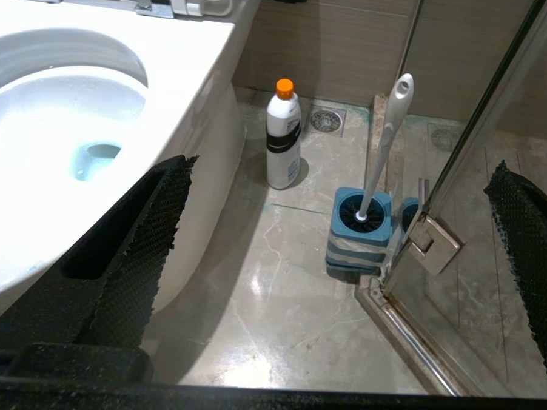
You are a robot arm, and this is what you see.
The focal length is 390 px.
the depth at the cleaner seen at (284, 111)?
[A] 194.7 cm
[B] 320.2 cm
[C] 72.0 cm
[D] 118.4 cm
C
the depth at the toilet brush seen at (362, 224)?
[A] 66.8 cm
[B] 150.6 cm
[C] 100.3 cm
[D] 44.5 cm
A
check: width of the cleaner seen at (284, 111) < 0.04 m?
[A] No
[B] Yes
A
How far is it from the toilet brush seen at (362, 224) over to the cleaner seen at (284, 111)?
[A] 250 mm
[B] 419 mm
A
